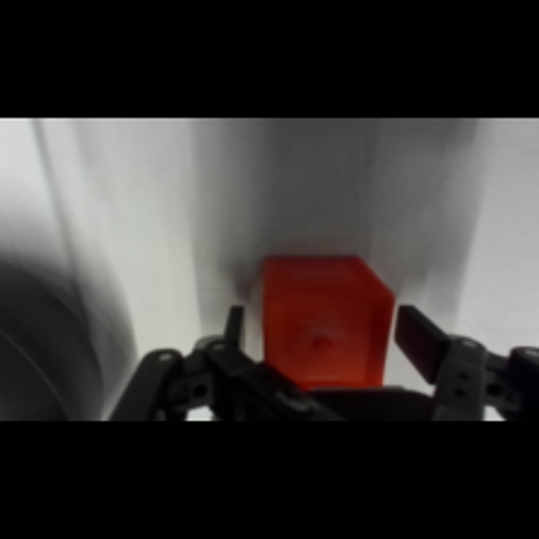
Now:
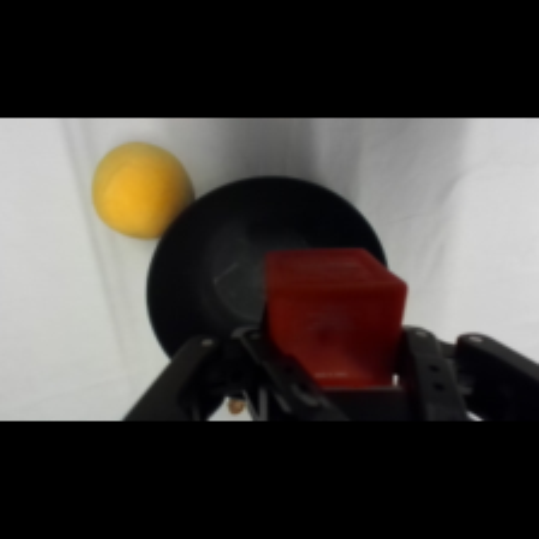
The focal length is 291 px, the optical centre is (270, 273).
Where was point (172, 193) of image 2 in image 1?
out of view
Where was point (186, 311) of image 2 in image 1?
out of view
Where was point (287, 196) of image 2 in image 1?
out of view
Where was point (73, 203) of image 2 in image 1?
out of view
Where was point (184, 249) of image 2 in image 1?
out of view
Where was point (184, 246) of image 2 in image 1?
out of view
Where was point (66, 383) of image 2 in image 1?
out of view
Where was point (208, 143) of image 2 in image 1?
out of view
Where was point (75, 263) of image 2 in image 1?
out of view
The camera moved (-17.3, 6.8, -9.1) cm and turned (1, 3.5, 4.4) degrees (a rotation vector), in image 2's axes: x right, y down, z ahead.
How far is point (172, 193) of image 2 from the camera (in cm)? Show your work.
In image 1: out of view, so can't triangulate
Depth by eye ≈ 19.9 cm
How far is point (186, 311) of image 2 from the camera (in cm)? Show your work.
In image 1: out of view, so can't triangulate
Depth by eye ≈ 23.8 cm
